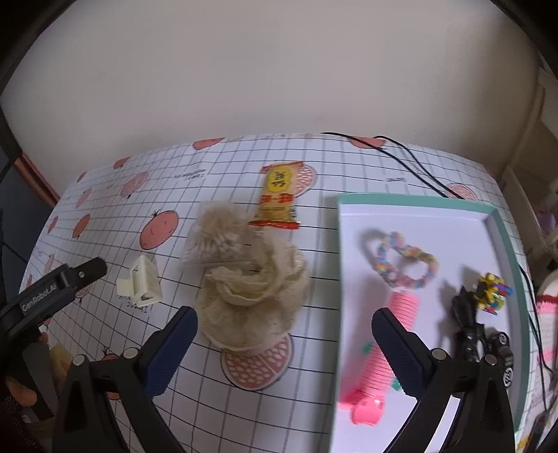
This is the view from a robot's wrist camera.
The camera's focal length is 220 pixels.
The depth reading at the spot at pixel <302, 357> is 16.7 cm.
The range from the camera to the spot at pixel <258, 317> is 16.7 cm.
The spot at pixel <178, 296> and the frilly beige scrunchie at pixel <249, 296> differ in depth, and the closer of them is the frilly beige scrunchie at pixel <249, 296>.
